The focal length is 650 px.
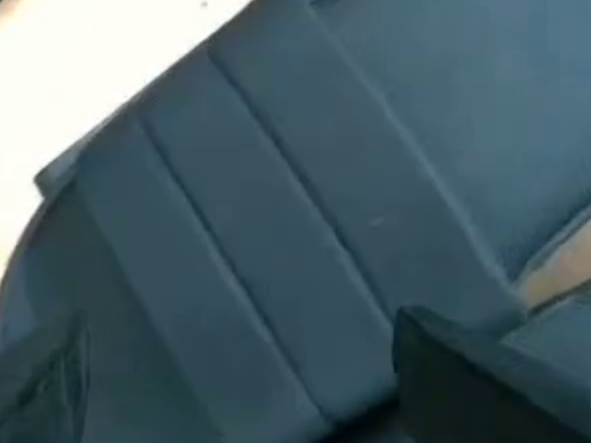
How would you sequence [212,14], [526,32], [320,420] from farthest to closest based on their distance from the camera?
[212,14]
[526,32]
[320,420]

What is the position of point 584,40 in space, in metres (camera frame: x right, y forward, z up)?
(0.083, 0.206, 0.053)

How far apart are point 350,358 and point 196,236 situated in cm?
5.1

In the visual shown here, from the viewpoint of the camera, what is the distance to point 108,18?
0.42 meters

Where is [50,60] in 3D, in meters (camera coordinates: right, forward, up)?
(-0.165, 0.419, 0.109)

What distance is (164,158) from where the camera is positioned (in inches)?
7.04

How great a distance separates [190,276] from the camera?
0.569ft

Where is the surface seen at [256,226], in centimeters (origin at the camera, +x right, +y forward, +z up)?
(-1.1, 17.2, -0.1)

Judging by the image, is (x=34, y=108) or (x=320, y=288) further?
(x=34, y=108)

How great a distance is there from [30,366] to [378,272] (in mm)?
103

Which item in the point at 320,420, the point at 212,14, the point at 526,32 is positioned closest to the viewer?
the point at 320,420

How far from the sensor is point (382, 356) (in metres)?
0.16

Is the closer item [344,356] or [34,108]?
[344,356]

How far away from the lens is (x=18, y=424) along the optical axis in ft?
0.22

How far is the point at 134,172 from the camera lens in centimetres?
17.9

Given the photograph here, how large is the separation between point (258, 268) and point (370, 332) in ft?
0.10

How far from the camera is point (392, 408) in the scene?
0.17 meters

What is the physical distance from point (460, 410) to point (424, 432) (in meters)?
0.01

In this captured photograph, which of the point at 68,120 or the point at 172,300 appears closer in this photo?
the point at 172,300

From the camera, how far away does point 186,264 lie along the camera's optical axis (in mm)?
174

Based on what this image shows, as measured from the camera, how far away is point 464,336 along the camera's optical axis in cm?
9.7

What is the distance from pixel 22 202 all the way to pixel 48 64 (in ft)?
0.32
